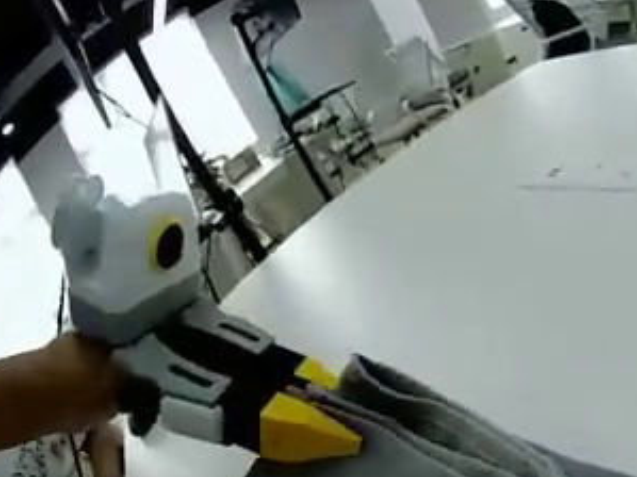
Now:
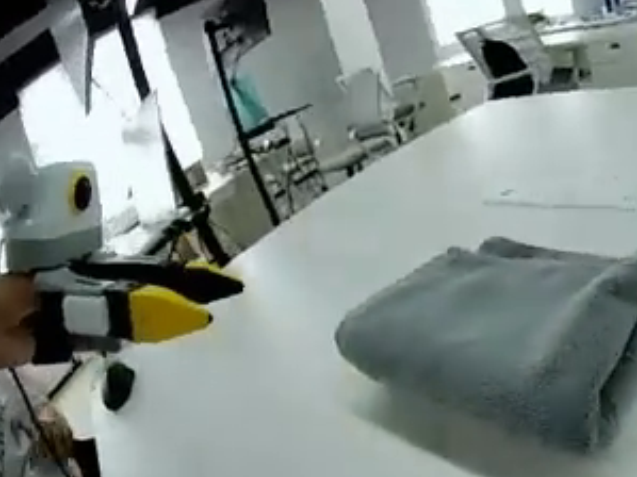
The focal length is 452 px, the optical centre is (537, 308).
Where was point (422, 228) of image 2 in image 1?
[453, 224]
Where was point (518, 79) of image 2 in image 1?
[573, 36]
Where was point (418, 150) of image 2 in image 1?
[466, 124]
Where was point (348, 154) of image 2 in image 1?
[403, 125]
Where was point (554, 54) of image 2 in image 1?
[609, 8]
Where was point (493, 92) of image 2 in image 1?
[547, 52]
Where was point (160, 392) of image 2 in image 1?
hidden
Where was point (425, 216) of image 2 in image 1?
[458, 207]
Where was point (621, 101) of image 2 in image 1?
out of view
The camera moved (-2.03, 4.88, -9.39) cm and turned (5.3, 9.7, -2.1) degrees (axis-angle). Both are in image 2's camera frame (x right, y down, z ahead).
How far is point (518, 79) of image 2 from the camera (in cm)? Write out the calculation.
Match in image 1: (573, 36)
Lens distortion: too large to triangulate
Estimated depth: about 235.7 cm
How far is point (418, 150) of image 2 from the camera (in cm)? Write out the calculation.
Match in image 1: (466, 124)
Lens distortion: too large to triangulate
Estimated depth: about 90.1 cm
